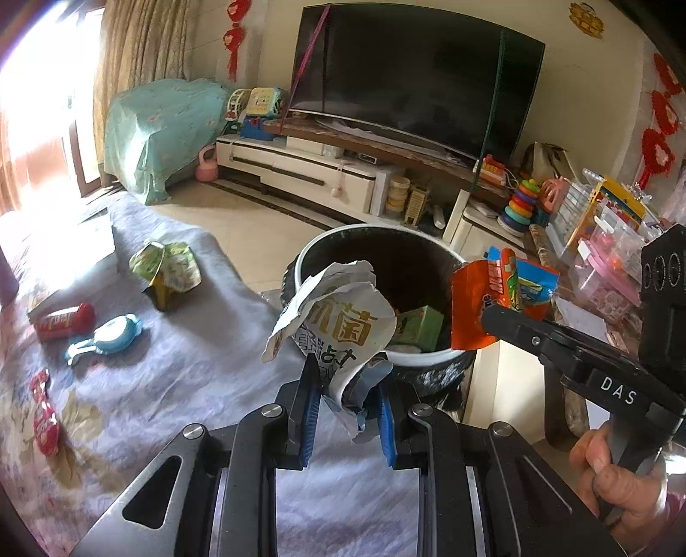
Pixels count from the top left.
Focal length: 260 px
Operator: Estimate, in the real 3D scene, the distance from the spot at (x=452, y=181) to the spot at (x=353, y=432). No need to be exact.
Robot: 3 feet
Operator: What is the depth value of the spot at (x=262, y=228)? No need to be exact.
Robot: 4 feet
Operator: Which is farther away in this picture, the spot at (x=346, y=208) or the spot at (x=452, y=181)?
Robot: the spot at (x=346, y=208)
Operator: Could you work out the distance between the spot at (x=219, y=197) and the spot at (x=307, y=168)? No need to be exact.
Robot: 2 feet
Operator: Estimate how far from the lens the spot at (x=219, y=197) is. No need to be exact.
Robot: 5 feet
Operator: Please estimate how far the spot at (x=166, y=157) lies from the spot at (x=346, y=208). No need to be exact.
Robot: 4 feet
